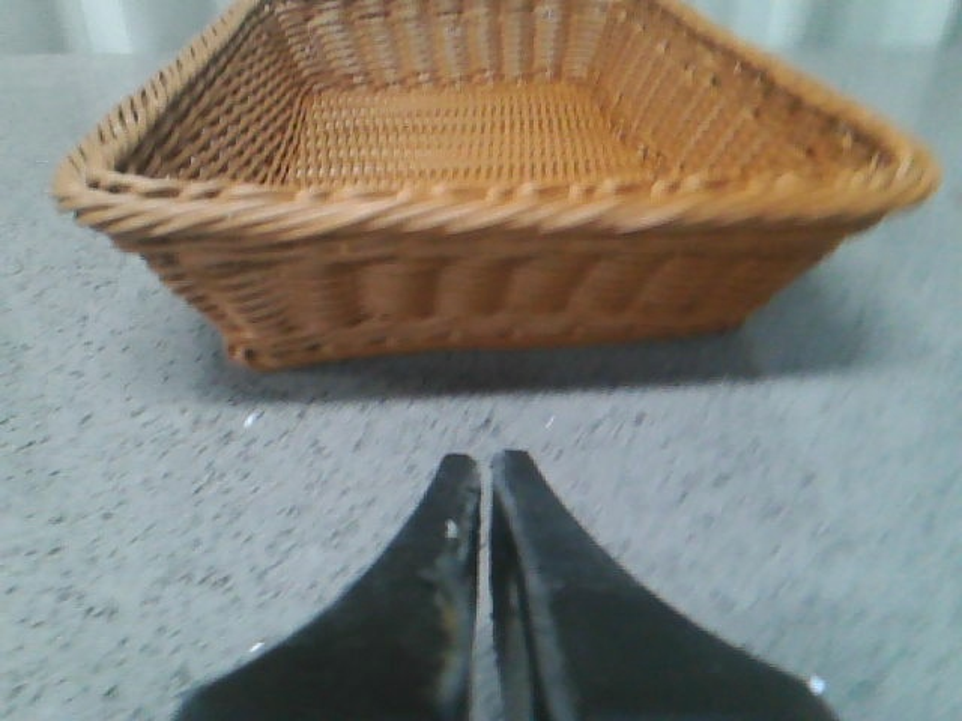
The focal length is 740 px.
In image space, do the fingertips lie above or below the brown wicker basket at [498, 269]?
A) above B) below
B
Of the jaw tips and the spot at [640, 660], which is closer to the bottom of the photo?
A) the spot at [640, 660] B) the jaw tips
A
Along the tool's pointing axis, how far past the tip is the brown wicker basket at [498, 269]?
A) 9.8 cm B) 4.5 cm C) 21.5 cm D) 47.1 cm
A
